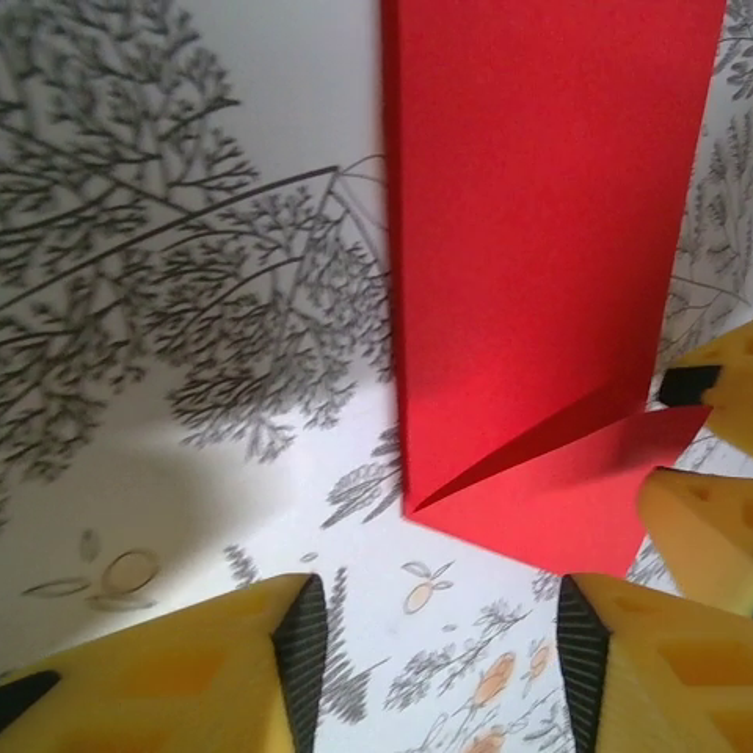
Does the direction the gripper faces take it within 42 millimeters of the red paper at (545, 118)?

No

